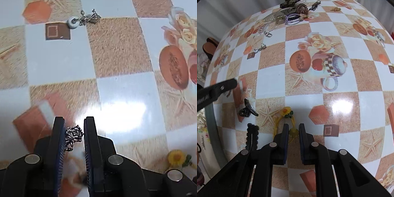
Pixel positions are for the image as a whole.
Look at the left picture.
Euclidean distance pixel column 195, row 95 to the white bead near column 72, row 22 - 16 centimeters
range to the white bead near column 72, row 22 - 18 centimeters
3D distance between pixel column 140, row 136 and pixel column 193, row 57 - 12 centimeters
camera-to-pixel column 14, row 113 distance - 16 centimeters
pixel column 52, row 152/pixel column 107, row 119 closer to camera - pixel column 52, row 152
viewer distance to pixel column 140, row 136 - 18 centimeters
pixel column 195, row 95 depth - 21 centimeters
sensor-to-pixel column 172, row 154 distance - 19 centimeters
